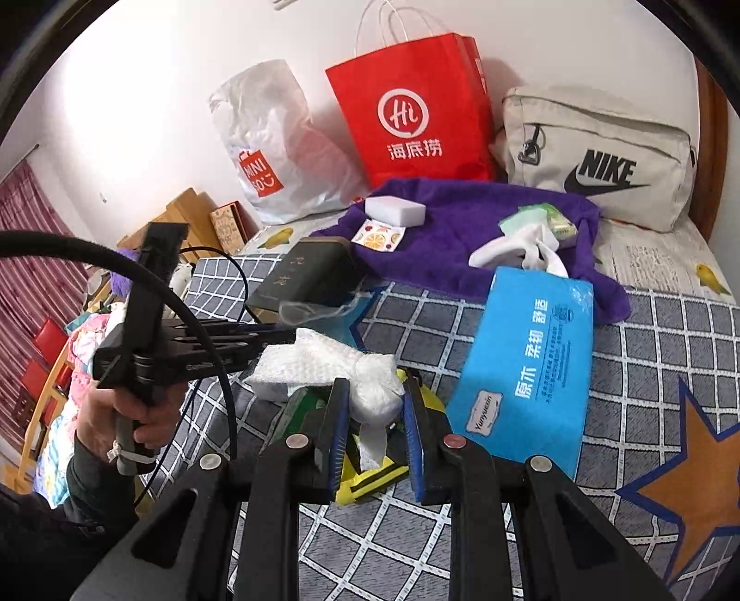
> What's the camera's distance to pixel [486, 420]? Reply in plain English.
From the viewpoint of this photo, pixel [486, 420] is 14.4 cm away.
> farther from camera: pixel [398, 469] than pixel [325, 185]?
Nope.
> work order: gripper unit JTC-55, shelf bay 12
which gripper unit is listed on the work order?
JTC-55
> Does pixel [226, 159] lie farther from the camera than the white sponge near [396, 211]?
Yep.
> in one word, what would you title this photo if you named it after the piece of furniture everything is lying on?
bed
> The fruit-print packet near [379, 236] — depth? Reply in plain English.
Looking through the camera, the fruit-print packet near [379, 236] is about 37.0 cm away.
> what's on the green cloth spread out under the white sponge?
the cloth is purple, not green
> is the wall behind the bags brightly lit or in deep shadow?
brightly lit
